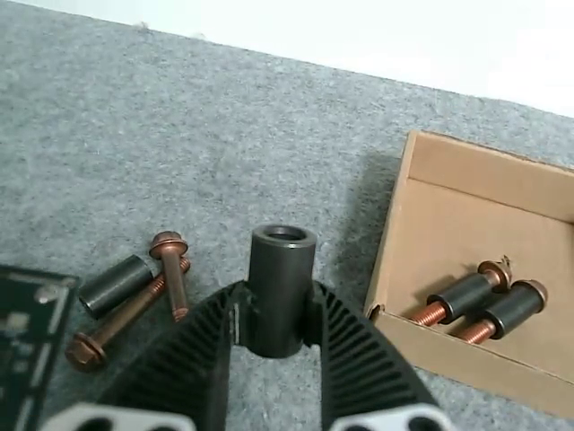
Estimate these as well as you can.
closer: the box @ column 484, row 171 or the sleeve @ column 280, row 287 - The sleeve
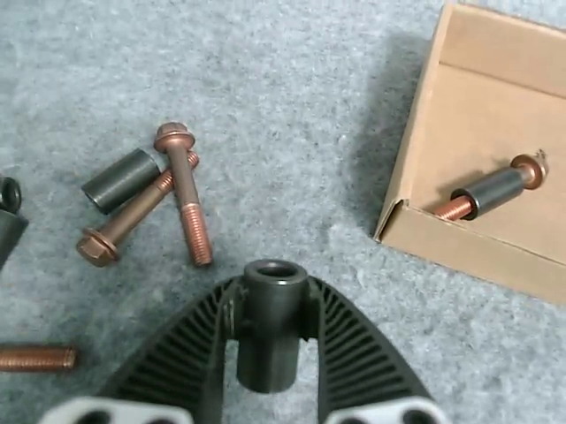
closer: the point at column 383, row 236 or the black sleeve @ column 267, row 308 - The black sleeve @ column 267, row 308
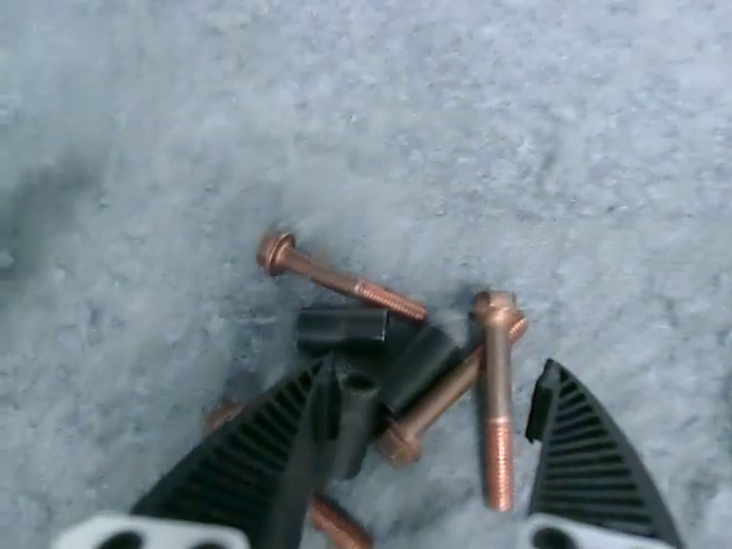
closer: the slanted bolt @ column 343, row 280 or the copper bolt @ column 495, row 400 - The copper bolt
